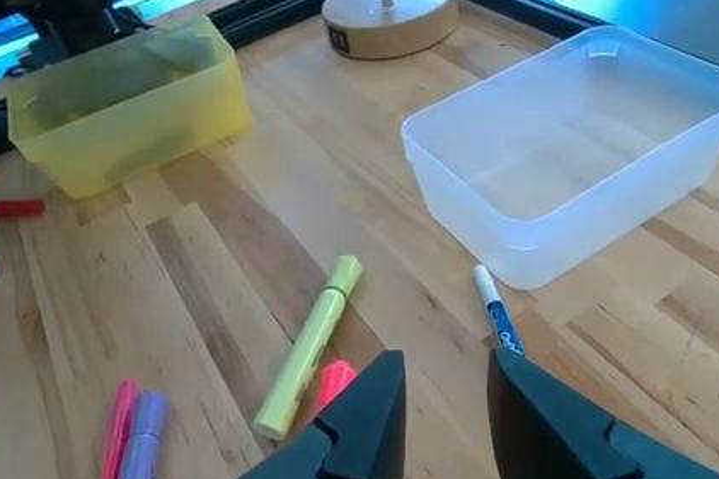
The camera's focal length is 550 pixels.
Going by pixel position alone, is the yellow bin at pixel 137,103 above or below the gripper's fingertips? above
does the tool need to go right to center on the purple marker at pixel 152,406 no
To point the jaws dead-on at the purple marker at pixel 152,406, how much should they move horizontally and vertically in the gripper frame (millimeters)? left: 147 millimeters; down: 118 millimeters
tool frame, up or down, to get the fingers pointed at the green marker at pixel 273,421 down
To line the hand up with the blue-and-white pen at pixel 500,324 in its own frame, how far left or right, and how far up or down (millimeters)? right: 45 millimeters; down: 79 millimeters
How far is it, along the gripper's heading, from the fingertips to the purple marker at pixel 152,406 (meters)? approx. 0.161 meters
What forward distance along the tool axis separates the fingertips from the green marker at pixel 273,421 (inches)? approx. 5.6 inches
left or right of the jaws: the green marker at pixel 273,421 left
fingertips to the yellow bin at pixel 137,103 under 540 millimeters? yes
